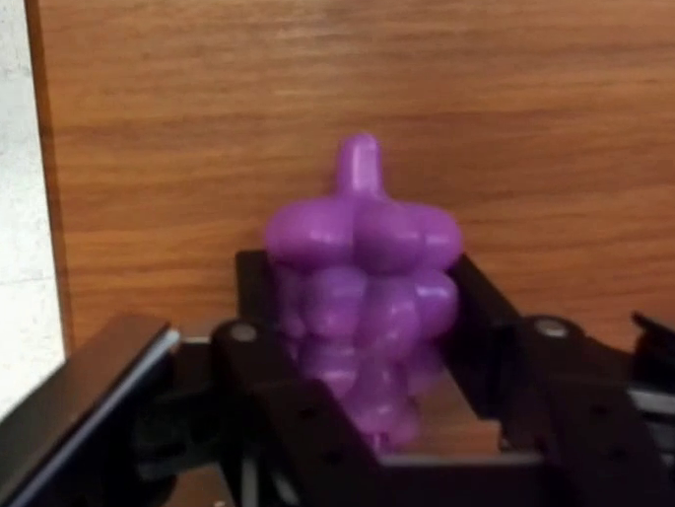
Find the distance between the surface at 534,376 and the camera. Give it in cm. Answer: Depth: 11.2 cm.
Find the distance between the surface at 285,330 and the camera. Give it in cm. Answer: Depth: 15.5 cm.
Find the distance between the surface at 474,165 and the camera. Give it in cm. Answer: Depth: 18.0 cm.
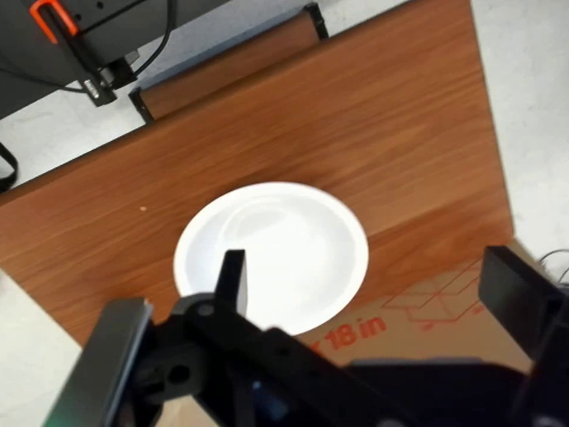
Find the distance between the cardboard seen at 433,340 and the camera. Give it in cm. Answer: Depth: 51.8 cm.
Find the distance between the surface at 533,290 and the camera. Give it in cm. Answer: Depth: 12.7 cm.
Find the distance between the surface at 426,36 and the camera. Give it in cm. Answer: Depth: 42.7 cm.
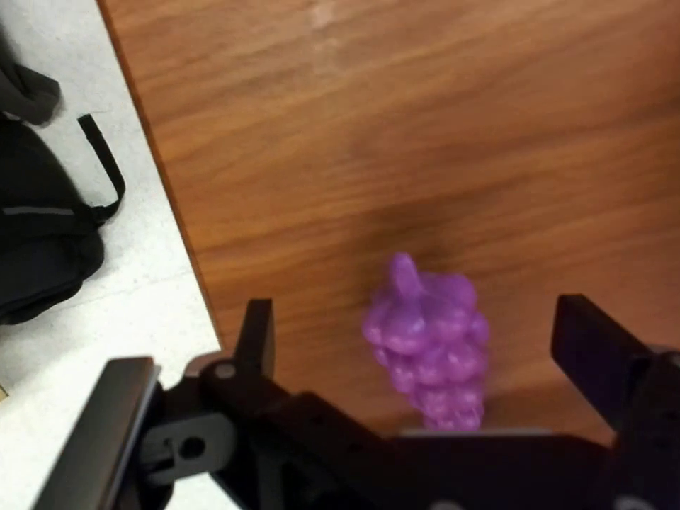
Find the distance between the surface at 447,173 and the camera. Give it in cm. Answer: Depth: 19.5 cm.
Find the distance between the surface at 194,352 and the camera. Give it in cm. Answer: Depth: 100.7 cm.
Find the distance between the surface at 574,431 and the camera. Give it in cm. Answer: Depth: 21.4 cm.
